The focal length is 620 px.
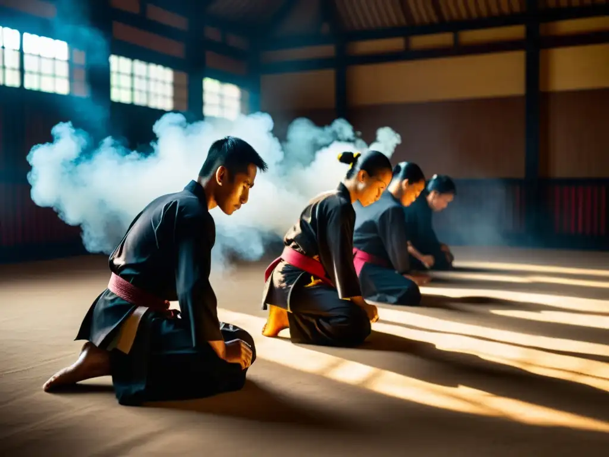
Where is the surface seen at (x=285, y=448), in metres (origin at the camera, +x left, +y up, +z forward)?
(0.06, -0.65, 1.81)

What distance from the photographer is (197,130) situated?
868 centimetres

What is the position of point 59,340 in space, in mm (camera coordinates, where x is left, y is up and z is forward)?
(1246, -571, 3133)

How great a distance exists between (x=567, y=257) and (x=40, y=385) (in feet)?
20.5

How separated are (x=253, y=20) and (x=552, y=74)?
4616 millimetres

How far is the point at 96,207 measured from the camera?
6480mm

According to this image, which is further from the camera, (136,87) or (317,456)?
(136,87)

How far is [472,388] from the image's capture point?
7.79 feet

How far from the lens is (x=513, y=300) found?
172 inches

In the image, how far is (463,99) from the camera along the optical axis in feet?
29.3

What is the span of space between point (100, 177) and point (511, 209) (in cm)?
546

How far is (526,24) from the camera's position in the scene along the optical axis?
27.5 feet

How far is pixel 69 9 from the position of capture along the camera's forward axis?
6934 millimetres

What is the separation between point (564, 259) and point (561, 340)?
4.09 m

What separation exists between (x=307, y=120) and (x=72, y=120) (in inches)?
157

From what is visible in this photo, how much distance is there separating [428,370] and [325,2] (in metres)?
8.09

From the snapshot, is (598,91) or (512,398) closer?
(512,398)

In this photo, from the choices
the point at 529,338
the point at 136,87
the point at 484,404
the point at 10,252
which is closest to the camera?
the point at 484,404

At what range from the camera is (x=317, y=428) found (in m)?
1.97

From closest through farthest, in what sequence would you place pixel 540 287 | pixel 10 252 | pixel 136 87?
pixel 540 287
pixel 10 252
pixel 136 87

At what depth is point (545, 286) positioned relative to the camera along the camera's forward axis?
5027mm

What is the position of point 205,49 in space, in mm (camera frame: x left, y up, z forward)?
(1458, 2632, 9062)

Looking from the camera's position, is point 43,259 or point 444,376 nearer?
point 444,376
